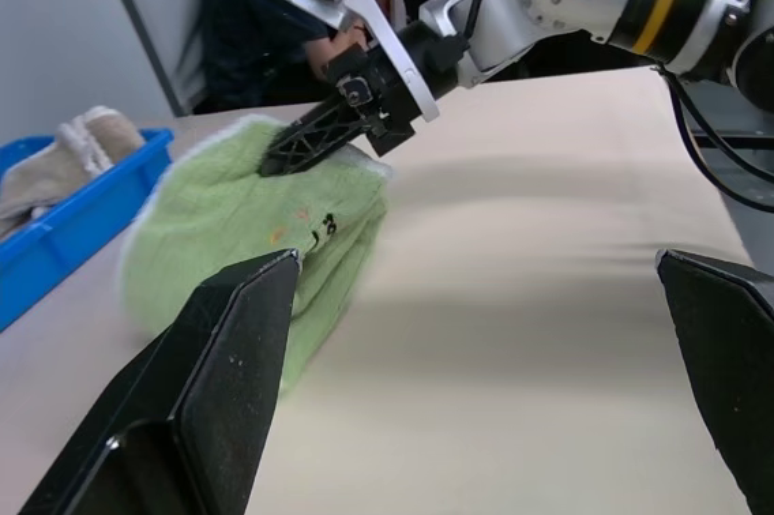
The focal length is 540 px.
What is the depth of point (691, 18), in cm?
28.7
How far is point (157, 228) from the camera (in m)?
0.314
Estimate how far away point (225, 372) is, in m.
0.069
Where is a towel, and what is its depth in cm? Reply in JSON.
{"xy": [233, 232], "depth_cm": 32.5}
